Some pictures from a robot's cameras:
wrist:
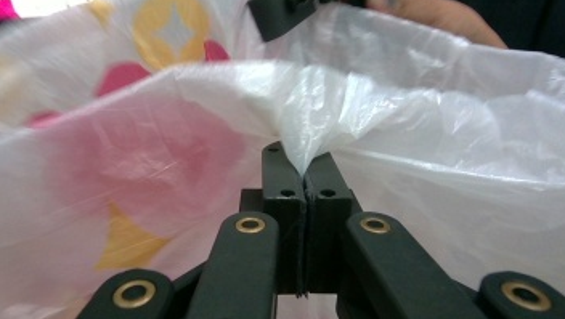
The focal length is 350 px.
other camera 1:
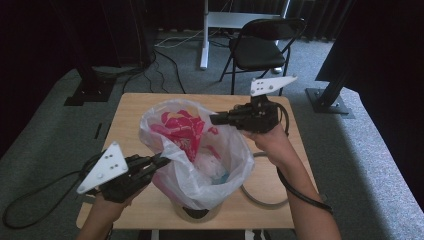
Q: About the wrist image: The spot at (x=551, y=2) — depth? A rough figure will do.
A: About 1059 mm.
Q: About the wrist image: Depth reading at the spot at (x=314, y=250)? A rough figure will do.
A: About 85 mm.
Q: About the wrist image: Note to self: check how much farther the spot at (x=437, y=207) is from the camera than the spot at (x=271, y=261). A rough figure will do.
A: About 92 mm.
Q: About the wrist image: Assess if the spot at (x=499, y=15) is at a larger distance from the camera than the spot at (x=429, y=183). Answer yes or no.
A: Yes.
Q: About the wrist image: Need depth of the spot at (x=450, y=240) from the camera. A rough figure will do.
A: About 165 mm.
